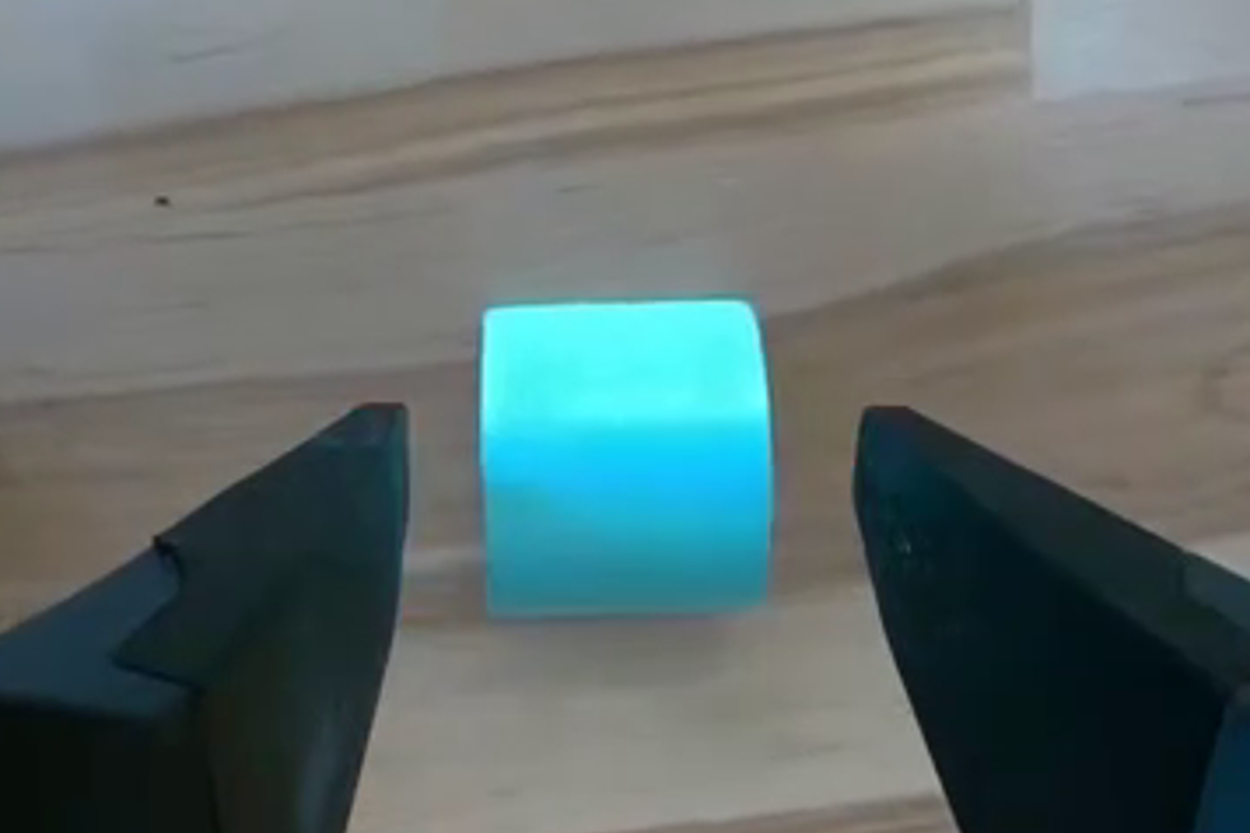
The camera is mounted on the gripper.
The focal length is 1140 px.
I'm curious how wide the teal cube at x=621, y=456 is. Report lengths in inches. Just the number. 1.1
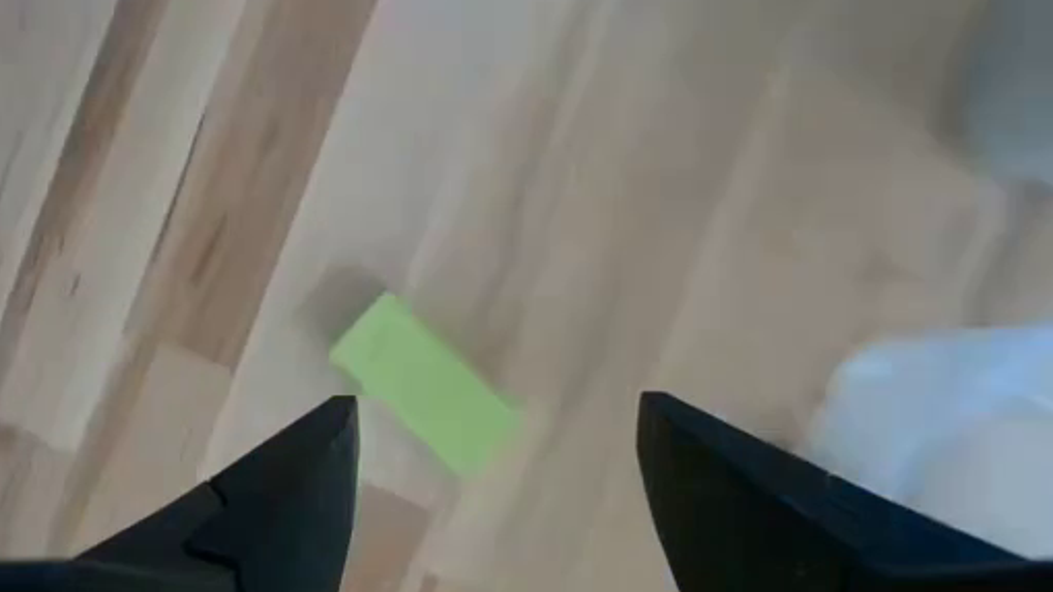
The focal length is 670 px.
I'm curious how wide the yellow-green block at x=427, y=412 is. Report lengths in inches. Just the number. 1.1
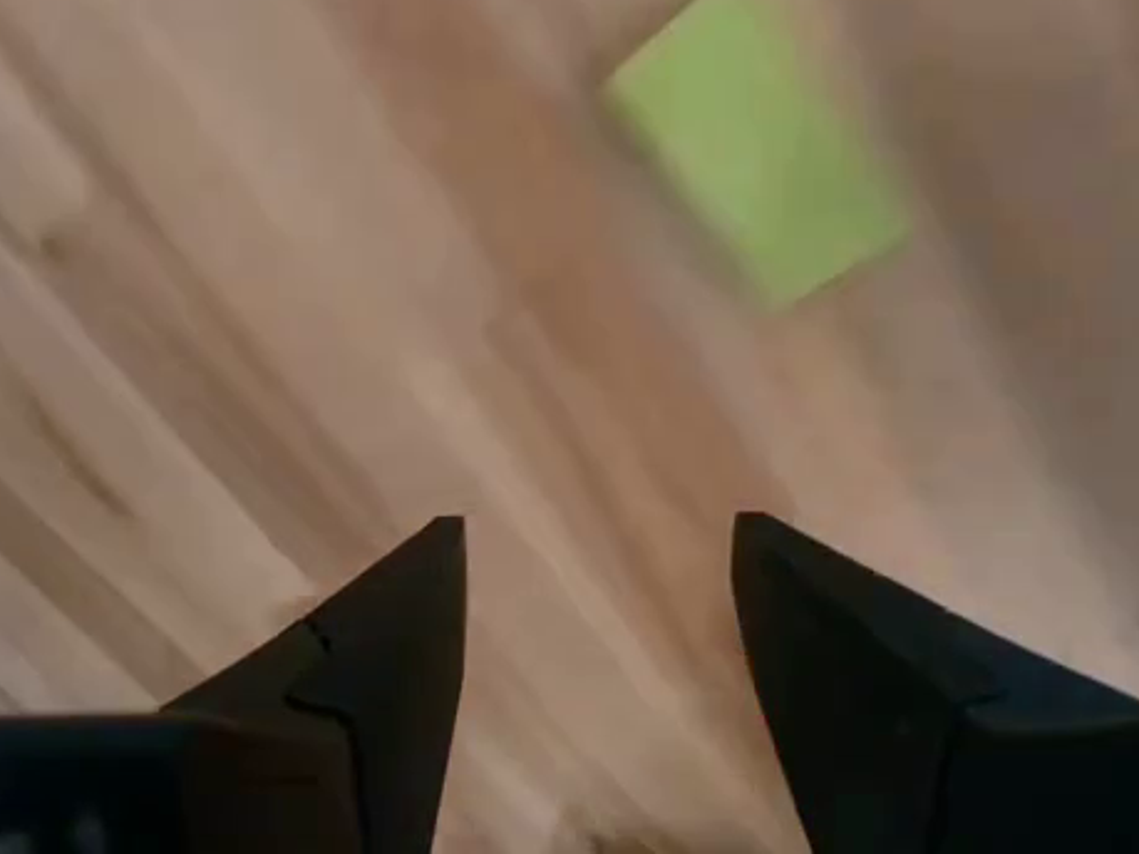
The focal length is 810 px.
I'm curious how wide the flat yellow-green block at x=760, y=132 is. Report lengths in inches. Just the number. 1.4
